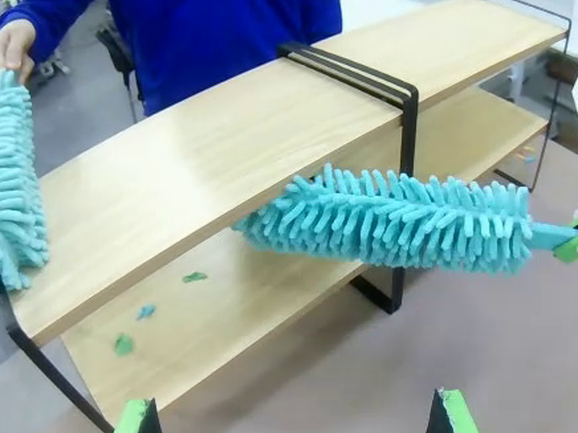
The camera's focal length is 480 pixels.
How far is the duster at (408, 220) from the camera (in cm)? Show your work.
Physical size ~ 7.7 cm
Edges: (404, 266), (413, 179)
Apparent size = sqrt((413 - 404)**2 + (266 - 179)**2) = 87 px
Distance = focal length * physical size / apparent size = 480 * 7.7 / 87 = 42.5 cm
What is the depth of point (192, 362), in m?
0.503
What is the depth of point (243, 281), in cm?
56.9
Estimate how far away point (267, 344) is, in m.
0.693
